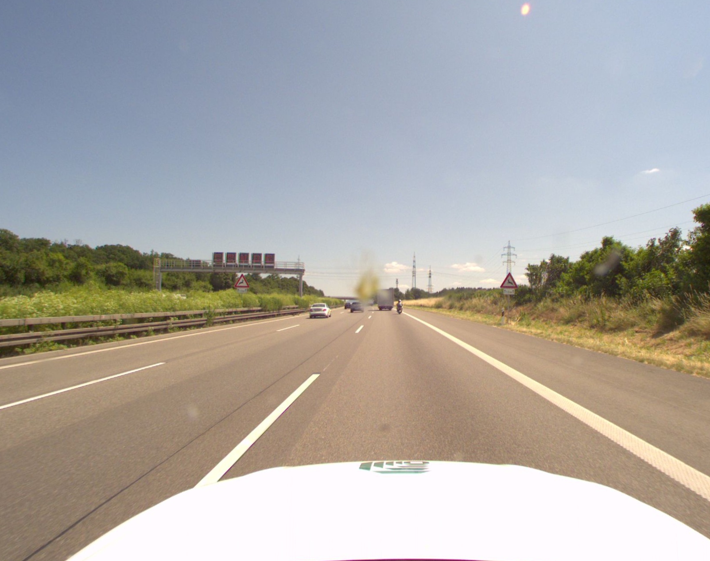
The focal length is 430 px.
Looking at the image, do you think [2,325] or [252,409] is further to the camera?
[2,325]

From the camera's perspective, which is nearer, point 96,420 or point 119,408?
point 96,420

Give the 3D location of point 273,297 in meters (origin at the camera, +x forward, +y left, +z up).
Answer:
(41.88, 7.62, -1.64)

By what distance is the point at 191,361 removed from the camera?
11.8 m

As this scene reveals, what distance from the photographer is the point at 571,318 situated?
21.3 meters

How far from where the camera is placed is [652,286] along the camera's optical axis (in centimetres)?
1756

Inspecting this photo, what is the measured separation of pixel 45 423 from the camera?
5.86 m

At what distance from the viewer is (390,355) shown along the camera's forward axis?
11.9 m

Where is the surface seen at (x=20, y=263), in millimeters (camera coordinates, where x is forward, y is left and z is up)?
(44794, 32368, 1512)

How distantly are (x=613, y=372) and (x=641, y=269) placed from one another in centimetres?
1438

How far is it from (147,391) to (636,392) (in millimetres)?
8203

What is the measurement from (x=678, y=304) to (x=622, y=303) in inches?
133

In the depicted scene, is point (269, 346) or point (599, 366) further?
point (269, 346)

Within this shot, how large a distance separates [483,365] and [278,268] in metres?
56.0

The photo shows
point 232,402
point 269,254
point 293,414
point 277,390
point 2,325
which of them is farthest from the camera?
point 269,254

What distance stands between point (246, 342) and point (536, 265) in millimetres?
25400

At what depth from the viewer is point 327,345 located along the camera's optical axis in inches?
588

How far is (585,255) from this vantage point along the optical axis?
2696 cm

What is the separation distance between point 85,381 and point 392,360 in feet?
21.8

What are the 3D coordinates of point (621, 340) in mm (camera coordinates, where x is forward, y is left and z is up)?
(14346, -9406, -2105)

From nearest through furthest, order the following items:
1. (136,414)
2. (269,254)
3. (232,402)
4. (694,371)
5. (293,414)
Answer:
(293,414), (136,414), (232,402), (694,371), (269,254)

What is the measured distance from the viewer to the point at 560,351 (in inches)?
460

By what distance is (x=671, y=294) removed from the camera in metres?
16.1
